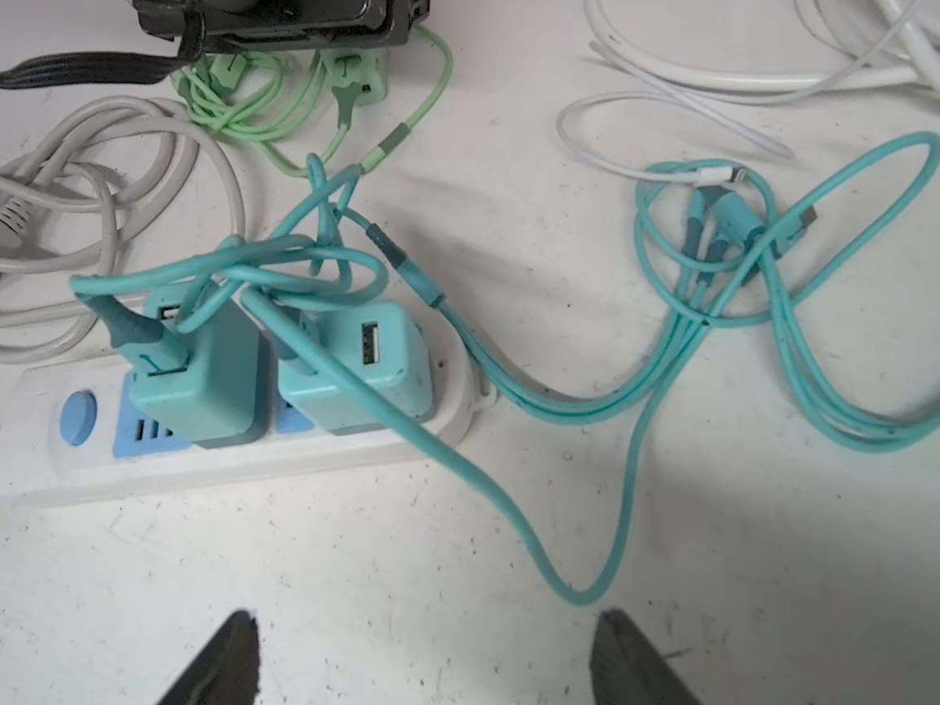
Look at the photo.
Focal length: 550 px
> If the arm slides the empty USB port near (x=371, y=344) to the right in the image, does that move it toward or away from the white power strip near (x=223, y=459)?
Away from
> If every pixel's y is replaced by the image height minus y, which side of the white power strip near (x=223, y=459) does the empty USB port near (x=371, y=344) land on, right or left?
Right
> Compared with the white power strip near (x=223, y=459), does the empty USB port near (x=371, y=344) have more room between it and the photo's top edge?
No
